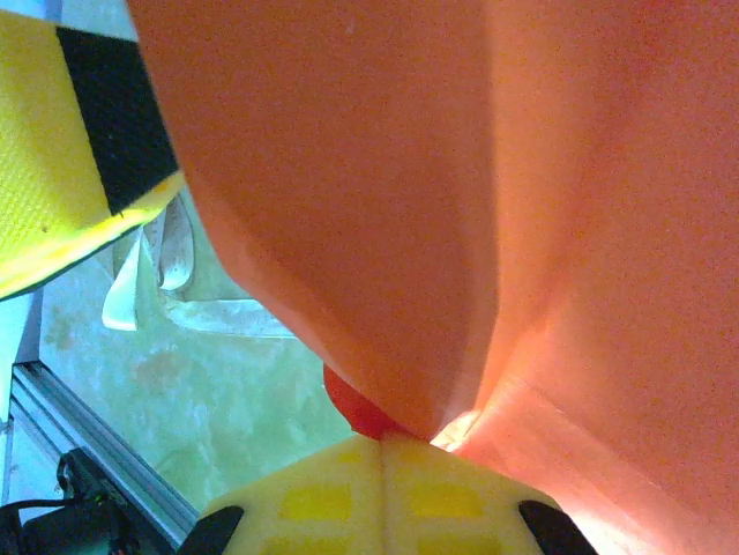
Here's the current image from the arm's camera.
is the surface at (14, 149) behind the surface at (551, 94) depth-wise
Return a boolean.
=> False
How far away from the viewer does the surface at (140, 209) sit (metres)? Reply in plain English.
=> It's roughly 0.087 meters from the lens.
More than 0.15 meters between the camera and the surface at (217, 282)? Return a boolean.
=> True
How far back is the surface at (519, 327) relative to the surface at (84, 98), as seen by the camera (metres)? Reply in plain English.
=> Close to 0.120 meters.
